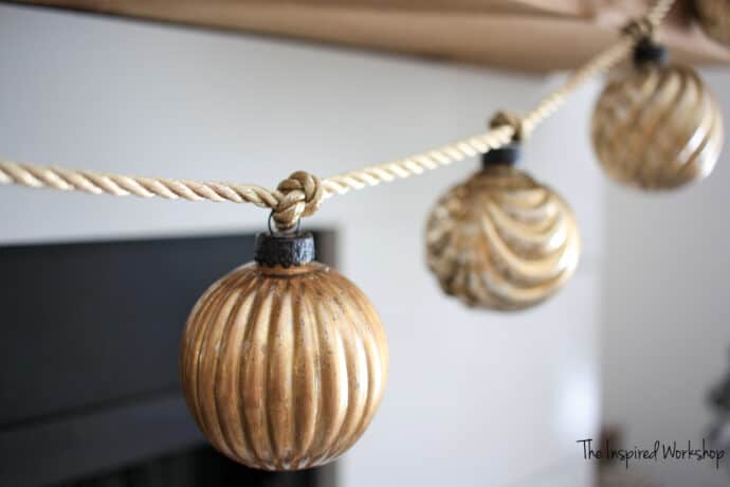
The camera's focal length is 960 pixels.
Prompt: What depth does the camera see the rope knot seen at (297, 199) at?
A. 36.1 centimeters
B. 69.0 centimeters
Response: A

Prompt: In this picture, how far from the camera is the black ornament cap seen at (284, 249)?
A. 72.5 centimeters
B. 9.6 centimeters
C. 18.9 centimeters
D. 37.0 centimeters
Response: D

Prompt: How far off is the spot at (203, 330) from whoever took this picture?
A. 36.8 centimeters
B. 21.3 centimeters
Response: A

Prompt: How long would a straight line from the black ornament cap seen at (284, 249) to the gold ornament seen at (283, 359) be?
A. 1.1 centimeters
B. 8.7 centimeters
C. 4.4 centimeters
D. 2.2 centimeters
Response: C

Prompt: What is the distance between the camera and the spot at (271, 310)?
A. 124.2 centimeters
B. 35.9 centimeters
C. 66.8 centimeters
Response: B

Prompt: How far from the camera would you say the gold ornament seen at (283, 359) is?
A. 73.3 centimeters
B. 35.3 centimeters
Response: B

